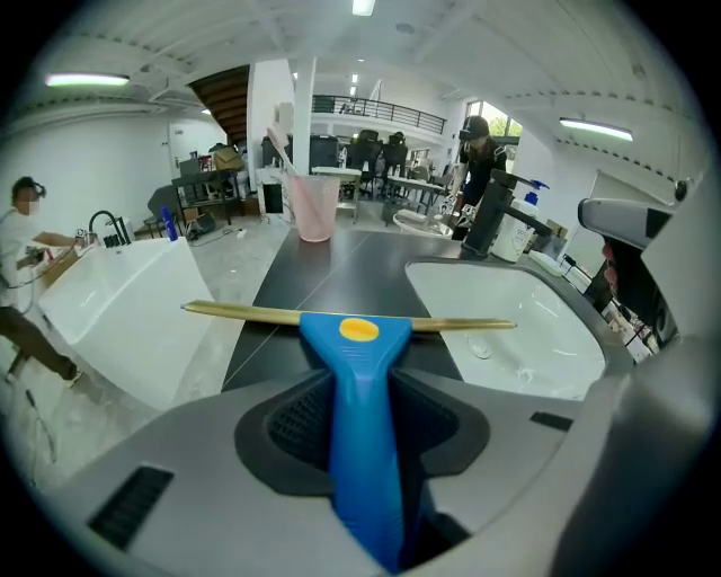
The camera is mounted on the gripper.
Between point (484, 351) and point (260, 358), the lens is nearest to point (260, 358).
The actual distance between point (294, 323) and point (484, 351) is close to 0.216 metres.
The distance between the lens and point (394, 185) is 2.647 metres.
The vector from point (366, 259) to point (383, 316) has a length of 0.122 metres.
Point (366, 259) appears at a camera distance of 0.284 metres.
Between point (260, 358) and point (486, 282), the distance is 0.373 metres.
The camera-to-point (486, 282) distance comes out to 0.283 metres.
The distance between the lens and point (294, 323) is 0.162 metres.
